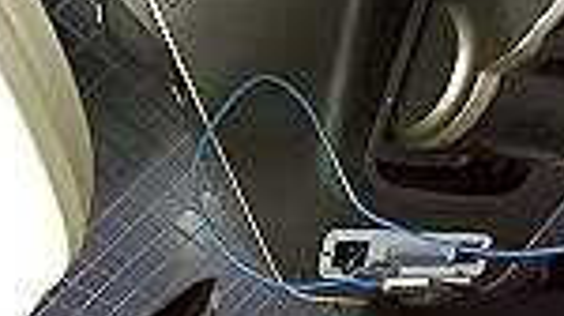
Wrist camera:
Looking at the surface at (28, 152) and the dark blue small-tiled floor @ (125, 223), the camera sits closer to the surface at (28, 152).
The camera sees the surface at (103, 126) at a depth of 0.552 m.
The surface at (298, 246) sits 0.328 m from the camera.
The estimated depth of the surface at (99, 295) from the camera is 0.645 m.
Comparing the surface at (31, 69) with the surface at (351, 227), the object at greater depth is the surface at (351, 227).
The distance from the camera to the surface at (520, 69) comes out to 0.227 m.
